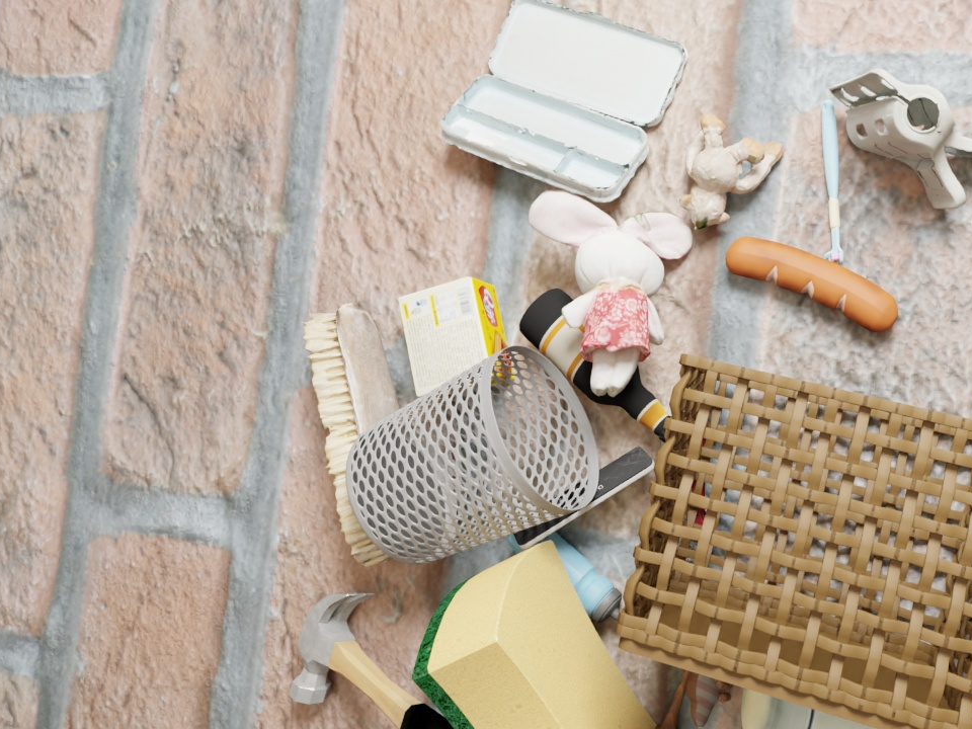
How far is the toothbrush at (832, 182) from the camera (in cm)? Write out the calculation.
Edges: (829, 100), (833, 262)
Real span across the view: about 15.0 cm
Apparent span = sqrt((833 - 829)^2 + (262 - 100)^2) = 162 px
Focal length: about 930 px
Distance from the camera = focal length * real span / apparent span = 930 * 15.0 / 162 = 86.1 cm
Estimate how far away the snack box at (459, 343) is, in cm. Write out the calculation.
Edges: (416, 291), (438, 386)
Real span across the view: about 9.8 cm
Apparent span = sqrt((438 - 416)^2 + (386 - 291)^2) = 98 px
Distance from the camera = focal length * real span / apparent span = 930 * 9.8 / 98 = 93.0 cm
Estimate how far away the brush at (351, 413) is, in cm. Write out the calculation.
Edges: (339, 307), (385, 559)
Real span across the view: about 25.9 cm
Apparent span = sqrt((385 - 339)^2 + (559 - 307)^2) = 256 px
Distance from the camera = focal length * real span / apparent span = 930 * 25.9 / 256 = 94.1 cm
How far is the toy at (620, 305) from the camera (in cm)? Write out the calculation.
Edges: (599, 208), (599, 396)
Real span across the view: about 17.1 cm
Apparent span = 396 - 208 = 188 px
Distance from the camera = focal length * real span / apparent span = 930 * 17.1 / 188 = 84.6 cm
